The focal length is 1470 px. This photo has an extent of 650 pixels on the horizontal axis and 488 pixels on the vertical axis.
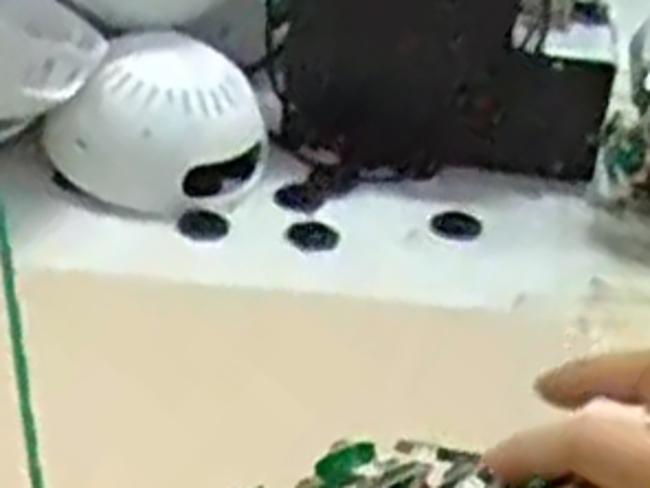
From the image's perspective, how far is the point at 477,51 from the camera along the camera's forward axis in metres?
0.77

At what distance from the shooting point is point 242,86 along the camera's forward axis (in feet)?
2.48

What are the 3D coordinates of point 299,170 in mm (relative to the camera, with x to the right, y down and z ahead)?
(-13, -39, 772)

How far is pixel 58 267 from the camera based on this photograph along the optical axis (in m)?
0.68

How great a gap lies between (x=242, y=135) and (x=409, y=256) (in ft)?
0.35

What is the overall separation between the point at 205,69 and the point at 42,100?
87mm

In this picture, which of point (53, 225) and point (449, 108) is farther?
point (449, 108)

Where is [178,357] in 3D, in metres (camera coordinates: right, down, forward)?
(-0.068, 0.053, 0.683)

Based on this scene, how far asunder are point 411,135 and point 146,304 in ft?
0.65

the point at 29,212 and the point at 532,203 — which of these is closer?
the point at 29,212

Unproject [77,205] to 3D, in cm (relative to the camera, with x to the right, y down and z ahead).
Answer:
(-12.1, -1.9, 71.5)

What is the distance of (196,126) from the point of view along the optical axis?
721 mm

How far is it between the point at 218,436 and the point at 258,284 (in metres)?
0.07

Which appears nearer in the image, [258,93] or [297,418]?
[297,418]

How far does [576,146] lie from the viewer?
0.78 meters

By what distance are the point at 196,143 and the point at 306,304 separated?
103 millimetres

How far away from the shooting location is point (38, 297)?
681 mm

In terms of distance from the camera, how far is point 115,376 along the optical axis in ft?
2.25

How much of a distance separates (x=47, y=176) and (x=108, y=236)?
0.05m

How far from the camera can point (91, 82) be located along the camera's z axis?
0.72 meters

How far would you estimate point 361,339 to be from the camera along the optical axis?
68.0cm
